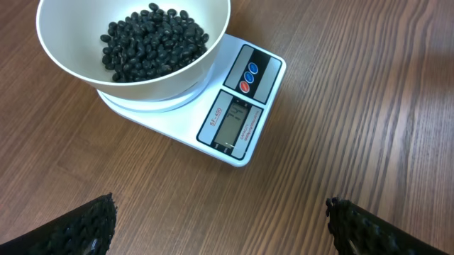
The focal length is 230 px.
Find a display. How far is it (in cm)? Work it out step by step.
Position in the image: (237, 113)
Edge pixels: (222, 145), (240, 105)
Size in the image = sqrt((240 - 222)^2 + (145 - 105)^2) = 44 px
Actual size: about 5.1 cm
Distance = focal length * actual size / size in the image = 230 * 5.1 / 44 = 26.7 cm
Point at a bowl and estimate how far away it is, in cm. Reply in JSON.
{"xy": [73, 20], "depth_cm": 23.0}
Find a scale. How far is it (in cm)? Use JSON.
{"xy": [213, 117], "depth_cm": 25.7}
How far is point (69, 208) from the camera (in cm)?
23.8
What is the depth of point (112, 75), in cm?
24.8
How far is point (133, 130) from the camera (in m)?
0.270
